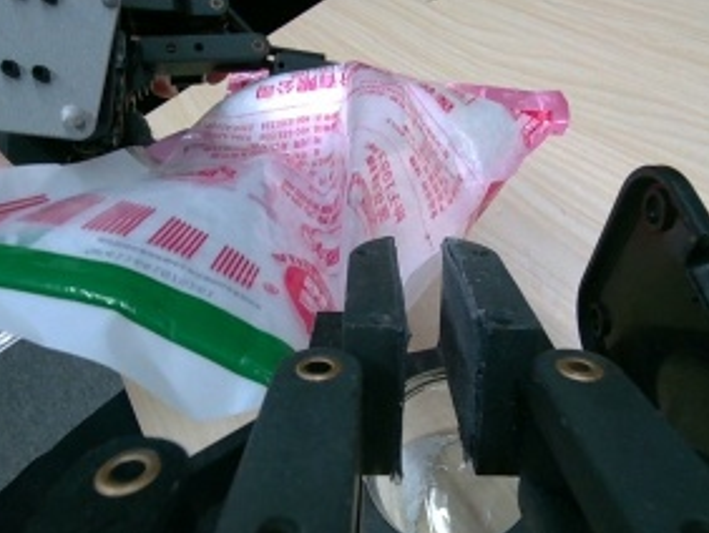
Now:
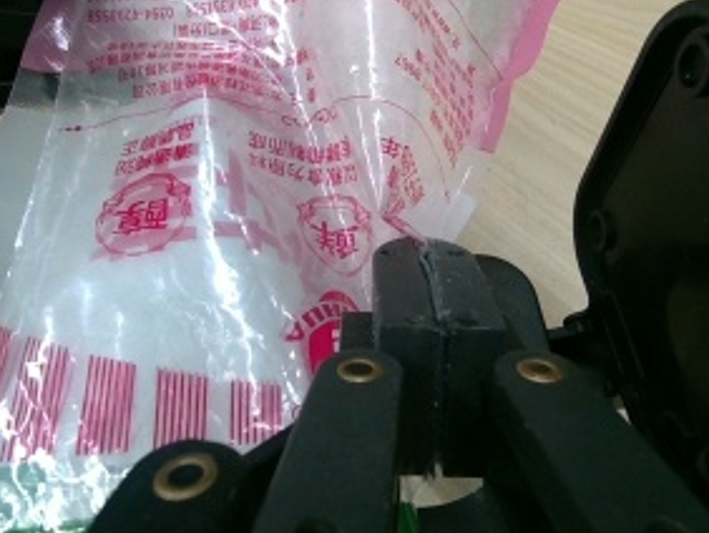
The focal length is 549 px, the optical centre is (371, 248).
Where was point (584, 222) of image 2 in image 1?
[585, 312]
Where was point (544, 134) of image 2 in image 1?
[556, 223]
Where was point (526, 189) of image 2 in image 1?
[541, 273]
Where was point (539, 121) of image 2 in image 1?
[551, 212]
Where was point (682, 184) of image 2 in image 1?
[653, 292]
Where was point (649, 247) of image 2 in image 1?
[634, 337]
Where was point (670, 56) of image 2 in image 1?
[639, 198]
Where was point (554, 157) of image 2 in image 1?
[565, 244]
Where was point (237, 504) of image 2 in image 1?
on the gripper
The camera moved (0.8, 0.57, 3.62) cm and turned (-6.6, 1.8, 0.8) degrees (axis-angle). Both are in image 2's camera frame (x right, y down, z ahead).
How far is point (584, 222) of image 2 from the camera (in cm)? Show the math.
Same point in image 1: (585, 312)
Lens distortion: small
With the camera's turn undone = (585, 312) rotated by (6.6, -1.8, -0.8) degrees = (564, 245)
Parallax in y = 245 - 222 = 23 px
Pixels from centre = 245 - 248 = -3 px
Depth = (focal length · move down - pixels from centre · move ahead) / parallax = (549 · 0.57 - (-3) · 3.62) / 23 = (312.93 - (-10.86)) / 23 = 323.79 / 23 = 14.1 cm
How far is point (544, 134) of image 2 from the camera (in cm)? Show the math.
Same point in image 1: (556, 223)
Lens distortion: small
With the camera's turn undone = (556, 223) rotated by (6.6, -1.8, -0.8) degrees = (538, 157)
Parallax in y = 157 - 134 = 23 px
Pixels from centre = 157 - 248 = -91 px
Depth = (focal length · move down - pixels from centre · move ahead) / parallax = (549 · 0.57 - (-91) · 3.62) / 23 = (312.93 - (-329.42)) / 23 = 642.35 / 23 = 27.9 cm
